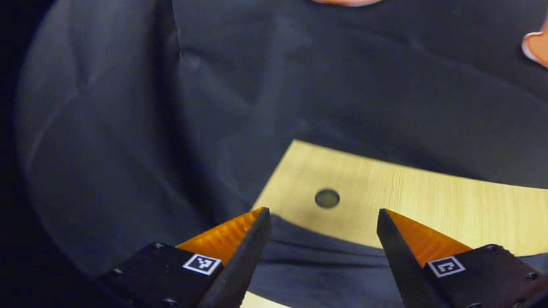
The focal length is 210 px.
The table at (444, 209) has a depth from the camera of 35.9 cm.
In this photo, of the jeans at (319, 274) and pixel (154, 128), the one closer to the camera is the jeans at (319, 274).
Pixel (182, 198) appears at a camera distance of 81.0 cm.
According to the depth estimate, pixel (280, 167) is 54.6 cm from the camera.
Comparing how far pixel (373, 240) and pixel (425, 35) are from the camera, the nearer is pixel (425, 35).
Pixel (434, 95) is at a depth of 33.5 cm.
